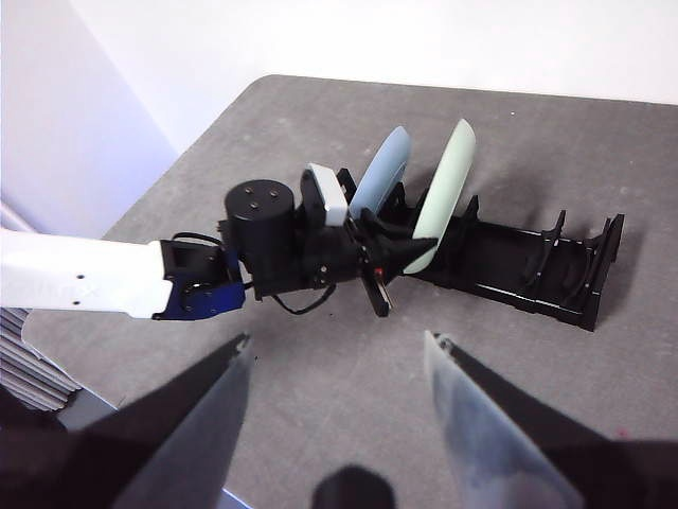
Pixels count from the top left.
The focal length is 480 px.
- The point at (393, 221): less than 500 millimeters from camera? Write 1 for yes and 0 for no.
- 0
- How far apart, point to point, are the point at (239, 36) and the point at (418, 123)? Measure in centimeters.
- 51.1 centimeters
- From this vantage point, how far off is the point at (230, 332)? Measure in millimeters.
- 717 millimeters
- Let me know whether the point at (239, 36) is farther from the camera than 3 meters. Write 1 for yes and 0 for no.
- 0
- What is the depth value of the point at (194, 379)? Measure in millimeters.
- 98 millimeters
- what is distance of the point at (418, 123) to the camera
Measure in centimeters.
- 88.9 centimeters
